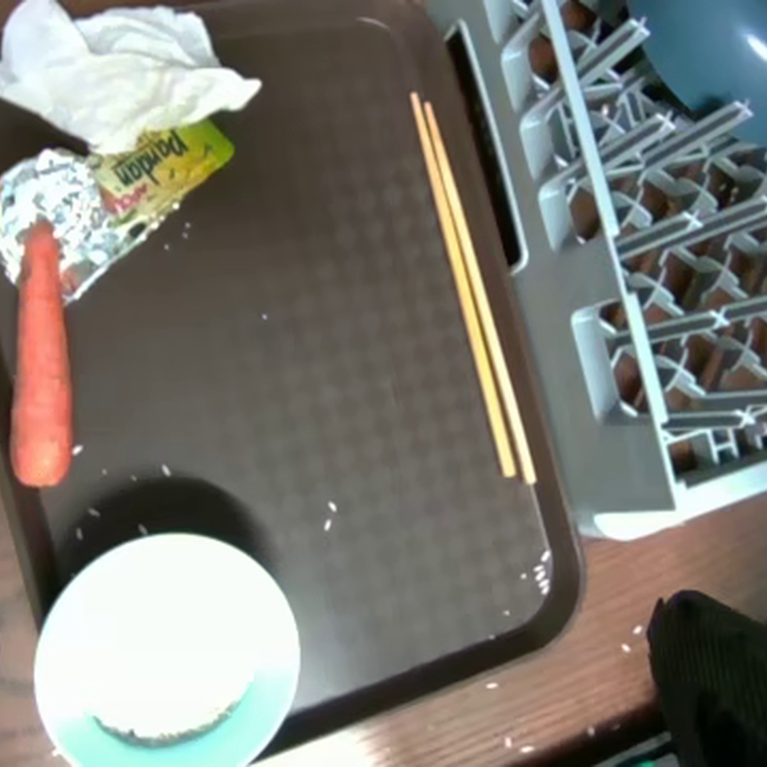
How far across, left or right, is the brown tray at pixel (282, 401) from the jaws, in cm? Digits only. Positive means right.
-2.5
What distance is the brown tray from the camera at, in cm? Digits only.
38.7
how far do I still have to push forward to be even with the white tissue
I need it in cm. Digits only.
32.2
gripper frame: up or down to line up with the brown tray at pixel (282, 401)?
down
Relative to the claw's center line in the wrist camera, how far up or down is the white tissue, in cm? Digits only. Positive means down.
-6.0
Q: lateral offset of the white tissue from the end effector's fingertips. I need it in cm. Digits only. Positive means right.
-11.0
